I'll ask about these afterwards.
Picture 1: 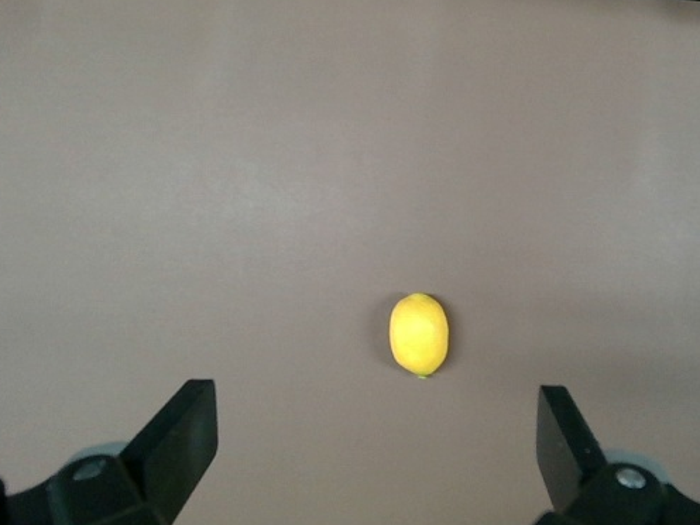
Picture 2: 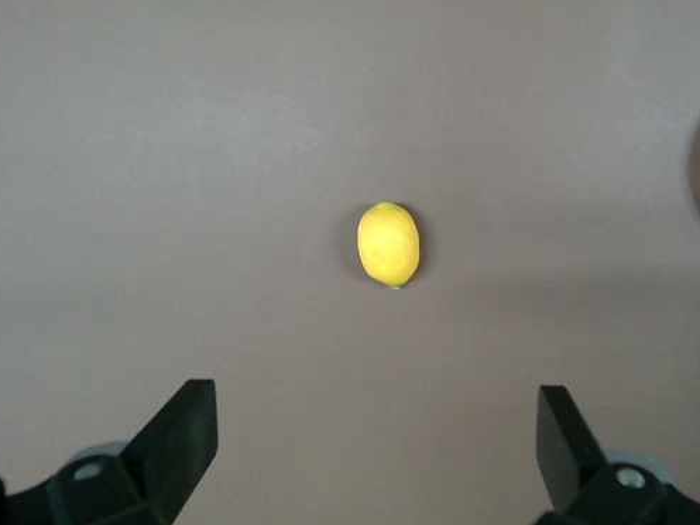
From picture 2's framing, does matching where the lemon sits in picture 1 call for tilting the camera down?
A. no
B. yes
A
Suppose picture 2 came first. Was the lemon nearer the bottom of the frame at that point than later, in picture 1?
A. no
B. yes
A
